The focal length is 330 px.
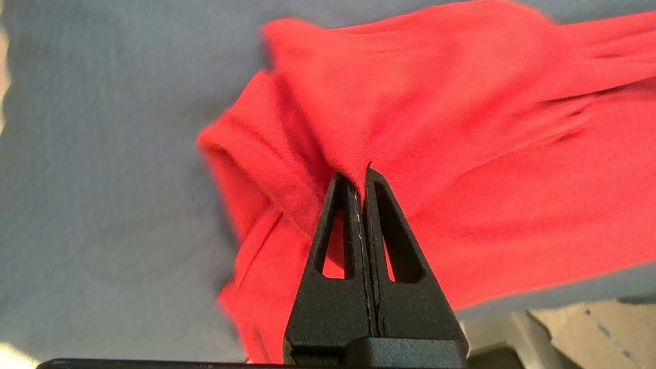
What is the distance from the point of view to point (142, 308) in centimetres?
18.7

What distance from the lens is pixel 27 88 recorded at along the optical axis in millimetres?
172

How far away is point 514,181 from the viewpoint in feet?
0.659

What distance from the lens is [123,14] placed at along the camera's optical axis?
0.171m

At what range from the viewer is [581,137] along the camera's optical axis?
205mm

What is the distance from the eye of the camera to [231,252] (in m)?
0.190

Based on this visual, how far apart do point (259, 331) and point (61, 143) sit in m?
0.147

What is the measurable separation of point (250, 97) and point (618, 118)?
223 millimetres

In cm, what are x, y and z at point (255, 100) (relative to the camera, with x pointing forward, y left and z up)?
(17.1, 3.8, 4.5)

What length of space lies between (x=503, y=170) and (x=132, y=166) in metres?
0.210

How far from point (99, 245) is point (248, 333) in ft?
0.307

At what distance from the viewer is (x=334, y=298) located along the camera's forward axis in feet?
0.262

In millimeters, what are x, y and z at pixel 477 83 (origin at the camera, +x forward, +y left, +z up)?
(176, -78, 56)

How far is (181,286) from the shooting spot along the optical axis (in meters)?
0.186
